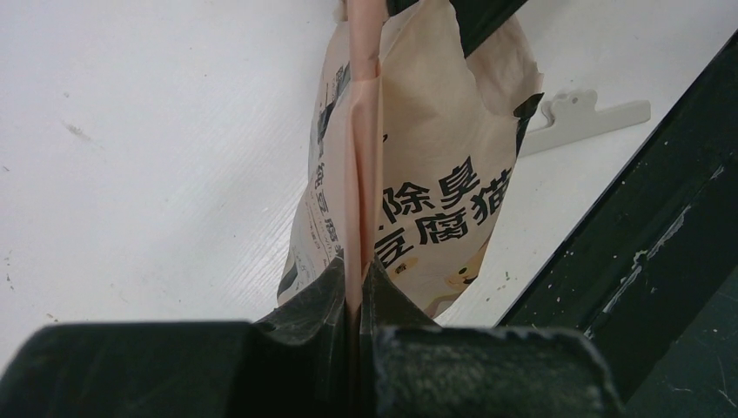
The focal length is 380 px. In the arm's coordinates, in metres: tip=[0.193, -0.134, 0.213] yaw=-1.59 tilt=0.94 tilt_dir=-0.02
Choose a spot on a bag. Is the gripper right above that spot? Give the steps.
Bag: at (434, 117)
Going straight down, the gripper lands at: (371, 242)
Gap right in the image ~ 0.027 m
Gap up in the image ~ 0.052 m
Image right, in the arm's axes = (cos(yaw), sin(yaw)) = (cos(-1.59), sin(-1.59)) = (-0.019, -1.000)
Image up, in the arm's axes = (-sin(yaw), cos(yaw)) = (1.000, -0.019)
Move = gap right * image right + gap up * image up = 0.027 * (-0.019, -1.000) + 0.052 * (1.000, -0.019) = (0.051, -0.028) m
Goal = tip + move = (0.193, -0.134) + (0.051, -0.028) = (0.244, -0.162) m
Length of the move = sqrt(0.051**2 + (-0.028)**2) = 0.058 m
Lined up (within 0.02 m)? 0.058 >= 0.02, so no
